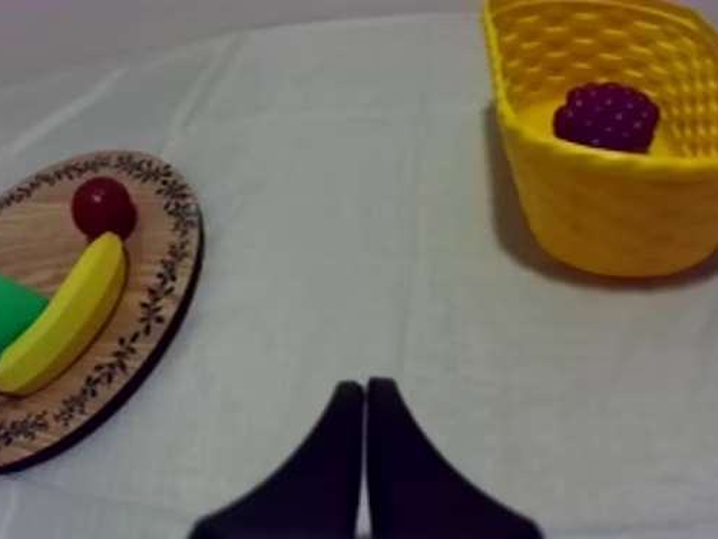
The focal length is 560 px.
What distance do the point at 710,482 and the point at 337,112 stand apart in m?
0.391

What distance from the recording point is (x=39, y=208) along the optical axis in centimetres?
44.3

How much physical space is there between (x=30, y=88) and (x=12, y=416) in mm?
521

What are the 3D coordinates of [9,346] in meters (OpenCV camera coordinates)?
(-0.229, 0.049, 0.310)

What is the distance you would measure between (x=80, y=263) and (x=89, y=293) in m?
0.028

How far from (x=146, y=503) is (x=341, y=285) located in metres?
0.172

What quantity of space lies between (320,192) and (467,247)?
0.117m

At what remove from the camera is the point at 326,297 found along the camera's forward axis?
33.6 cm

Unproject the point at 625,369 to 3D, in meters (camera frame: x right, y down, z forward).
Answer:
(0.143, 0.054, 0.273)

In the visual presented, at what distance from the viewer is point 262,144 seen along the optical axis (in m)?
0.450

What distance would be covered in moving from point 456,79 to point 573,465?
35.4 centimetres

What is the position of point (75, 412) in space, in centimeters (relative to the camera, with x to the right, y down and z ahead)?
(-17.0, 8.4, 29.4)

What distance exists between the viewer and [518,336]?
11.75 inches

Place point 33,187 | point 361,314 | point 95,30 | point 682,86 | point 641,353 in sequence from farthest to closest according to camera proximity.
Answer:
1. point 95,30
2. point 33,187
3. point 682,86
4. point 361,314
5. point 641,353

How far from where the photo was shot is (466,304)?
12.48 inches

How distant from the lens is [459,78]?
1.570ft

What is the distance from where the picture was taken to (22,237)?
1.395 ft

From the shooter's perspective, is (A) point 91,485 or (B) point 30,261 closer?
(A) point 91,485

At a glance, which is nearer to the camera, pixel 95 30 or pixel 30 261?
pixel 30 261

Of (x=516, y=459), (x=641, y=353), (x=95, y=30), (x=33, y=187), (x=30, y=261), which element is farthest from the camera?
(x=95, y=30)

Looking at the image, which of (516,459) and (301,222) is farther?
(301,222)

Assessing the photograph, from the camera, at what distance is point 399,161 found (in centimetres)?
41.0

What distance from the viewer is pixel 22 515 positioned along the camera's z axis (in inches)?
10.20
